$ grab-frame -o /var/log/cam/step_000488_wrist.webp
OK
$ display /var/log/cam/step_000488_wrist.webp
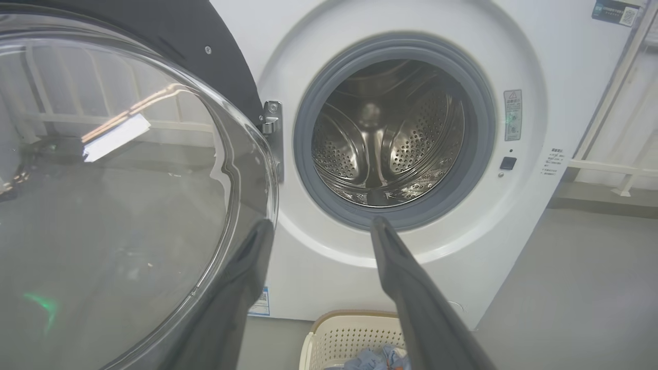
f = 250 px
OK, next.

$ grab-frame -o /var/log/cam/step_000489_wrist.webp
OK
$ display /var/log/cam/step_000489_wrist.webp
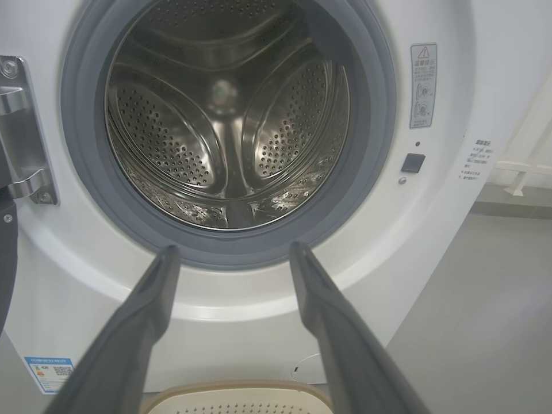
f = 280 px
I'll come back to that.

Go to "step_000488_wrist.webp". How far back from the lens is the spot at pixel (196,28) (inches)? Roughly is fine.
9 inches

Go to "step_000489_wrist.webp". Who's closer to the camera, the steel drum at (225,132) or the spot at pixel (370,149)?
The spot at pixel (370,149)

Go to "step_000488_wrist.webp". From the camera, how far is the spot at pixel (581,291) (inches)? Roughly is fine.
32 inches

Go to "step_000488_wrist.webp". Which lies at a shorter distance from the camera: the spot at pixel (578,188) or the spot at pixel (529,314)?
The spot at pixel (529,314)

